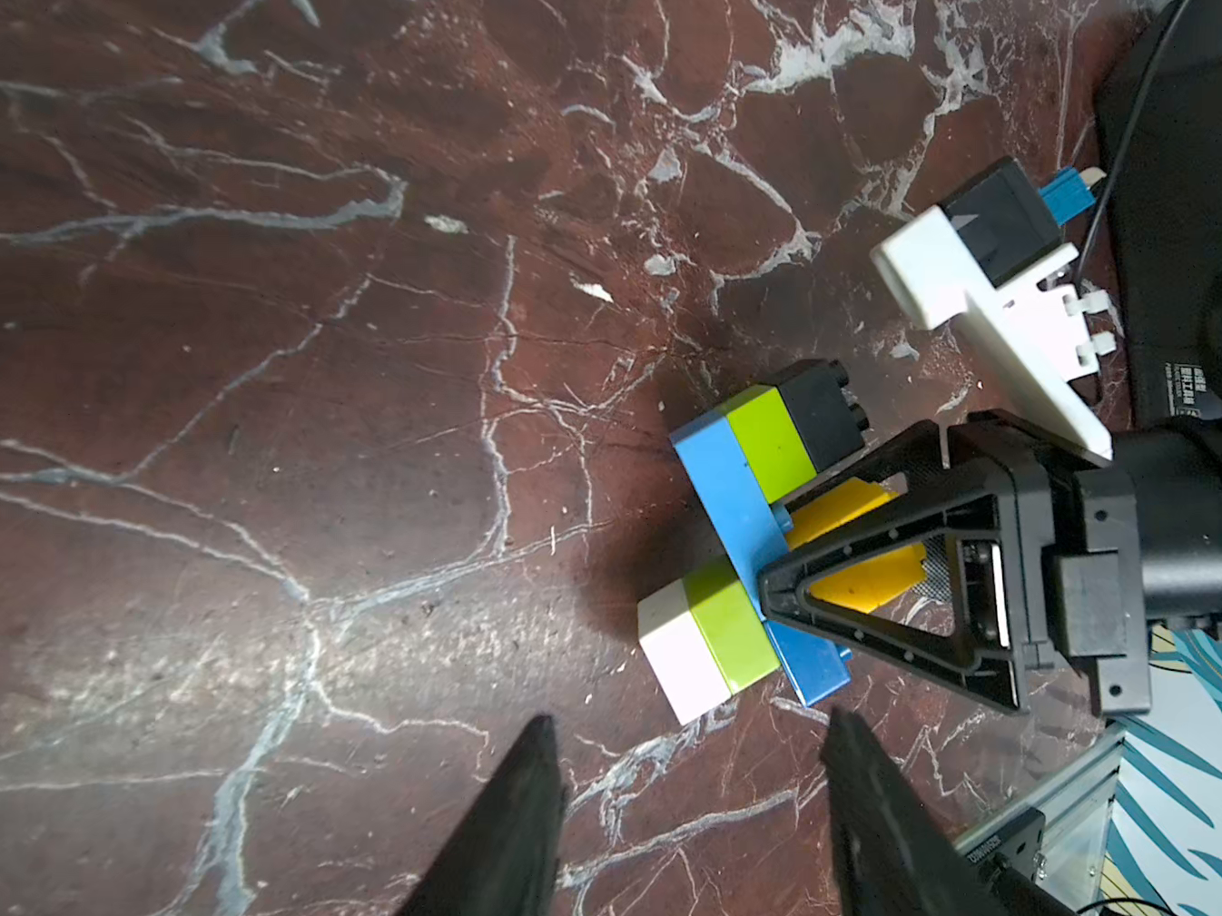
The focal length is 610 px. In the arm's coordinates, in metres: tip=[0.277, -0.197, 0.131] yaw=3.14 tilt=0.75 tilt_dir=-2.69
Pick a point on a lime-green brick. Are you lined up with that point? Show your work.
Lime-green brick: pixel (722, 609)
Going straight down, the gripper lands at: (444, 523)
Gap right in the picture ≈ 0.081 m
Gap up in the picture ≈ -0.040 m
Picture right, in the arm's axes = (cos(yaw), sin(yaw)) = (cos(3.14), sin(3.14)) = (-1.000, 0.002)
Picture up, in the arm's axes = (-sin(yaw), cos(yaw)) = (-0.002, -1.000)
Move = gap right × picture right + gap up × picture up = 0.081 × (-1.000, 0.002) + (-0.040) × (-0.002, -1.000) = (-0.081, 0.040) m
Goal = tip + move = (0.277, -0.197) + (-0.081, 0.040) = (0.196, -0.157) m
Length of the move = √((-0.081)² + 0.040²) = 0.090 m
Lined up (within 0.02 m)? 0.090 ≥ 0.02, so no
